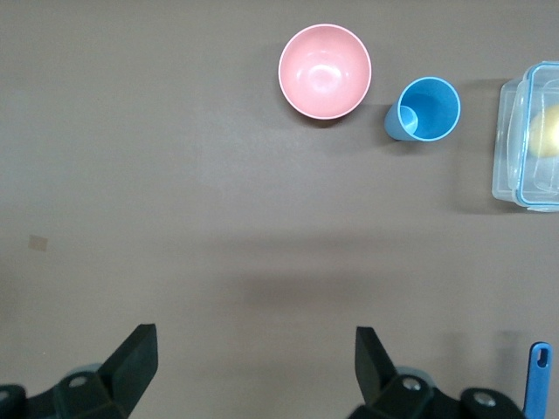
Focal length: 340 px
1. Width of the pink bowl please. Use mm. Answer in JSON.
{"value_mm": 131}
2. Let me know the depth of the blue cup. Use mm. Answer in JSON.
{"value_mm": 509}
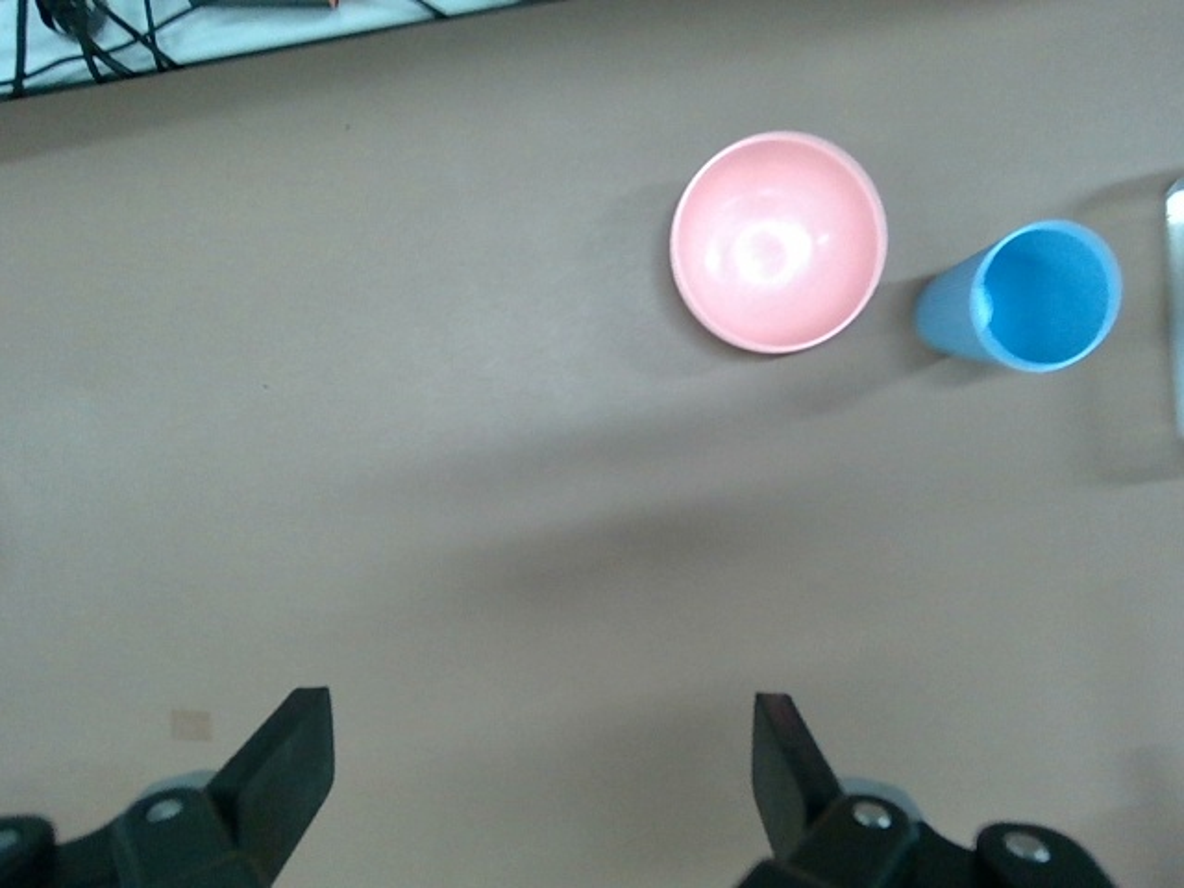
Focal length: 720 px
3. Width of the smooth pink bowl please. Use mm. Answer in JSON.
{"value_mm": 134}
4. Let me know the depth of the smooth pink bowl. Use mm. Answer in JSON.
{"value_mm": 486}
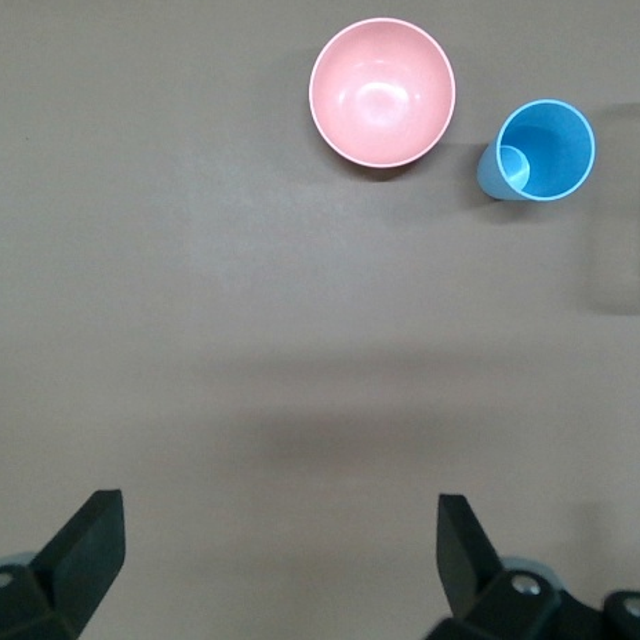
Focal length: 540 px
5. Let me know the depth of the blue cup. Use mm. Answer in JSON.
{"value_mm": 515}
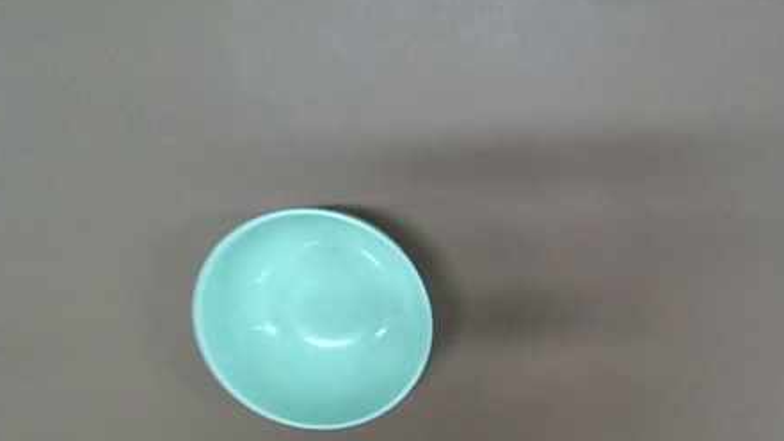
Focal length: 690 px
6. Let me know the depth of the green bowl. Use mm. Answer in JSON.
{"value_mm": 440}
